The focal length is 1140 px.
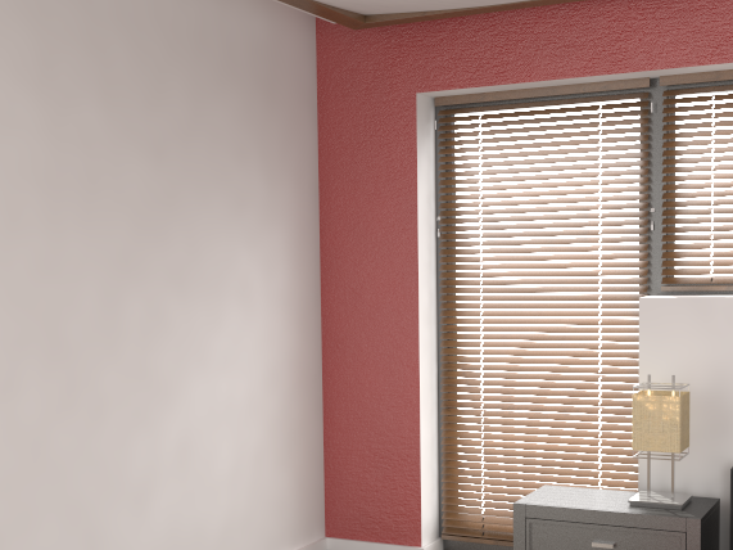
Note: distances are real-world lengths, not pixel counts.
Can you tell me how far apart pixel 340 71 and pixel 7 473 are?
101 inches

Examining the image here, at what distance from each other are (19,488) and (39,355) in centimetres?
43

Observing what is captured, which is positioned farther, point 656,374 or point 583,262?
point 583,262

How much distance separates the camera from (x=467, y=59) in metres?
5.00

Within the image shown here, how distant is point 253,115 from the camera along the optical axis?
190 inches

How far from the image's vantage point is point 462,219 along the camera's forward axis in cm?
522

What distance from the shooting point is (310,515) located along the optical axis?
17.1ft

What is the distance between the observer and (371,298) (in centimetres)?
522

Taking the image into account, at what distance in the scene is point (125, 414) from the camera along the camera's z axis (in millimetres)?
4019

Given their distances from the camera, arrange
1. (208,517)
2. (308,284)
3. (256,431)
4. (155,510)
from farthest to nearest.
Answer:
(308,284), (256,431), (208,517), (155,510)

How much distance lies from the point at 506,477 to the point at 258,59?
2.14 meters

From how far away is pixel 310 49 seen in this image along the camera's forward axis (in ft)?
17.3

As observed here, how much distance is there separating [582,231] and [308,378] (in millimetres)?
1388

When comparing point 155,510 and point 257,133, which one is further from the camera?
point 257,133

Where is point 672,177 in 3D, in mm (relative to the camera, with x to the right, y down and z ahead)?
(1263, -397, 4805)

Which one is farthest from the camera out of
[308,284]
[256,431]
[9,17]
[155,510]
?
[308,284]

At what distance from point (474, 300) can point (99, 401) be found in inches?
76.3

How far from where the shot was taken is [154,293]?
4.19 m

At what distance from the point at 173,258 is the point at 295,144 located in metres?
1.08

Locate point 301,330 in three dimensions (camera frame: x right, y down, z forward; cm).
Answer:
(-30, 25, 517)

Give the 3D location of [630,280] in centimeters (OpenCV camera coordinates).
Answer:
(112, 3, 488)

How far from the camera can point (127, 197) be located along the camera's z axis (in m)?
4.06

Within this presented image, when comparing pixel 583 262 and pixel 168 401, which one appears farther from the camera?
pixel 583 262
